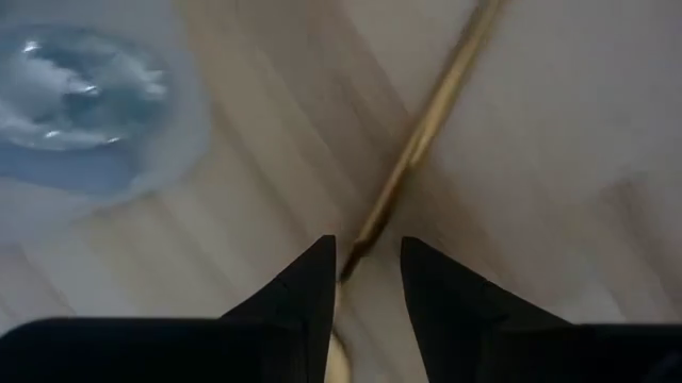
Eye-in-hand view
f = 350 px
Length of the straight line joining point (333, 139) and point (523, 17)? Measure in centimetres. 6.4
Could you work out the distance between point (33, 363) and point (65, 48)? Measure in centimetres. 11.0
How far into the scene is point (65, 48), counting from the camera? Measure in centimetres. 10.6
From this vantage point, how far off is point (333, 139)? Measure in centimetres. 10.7
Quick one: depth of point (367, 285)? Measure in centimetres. 11.4
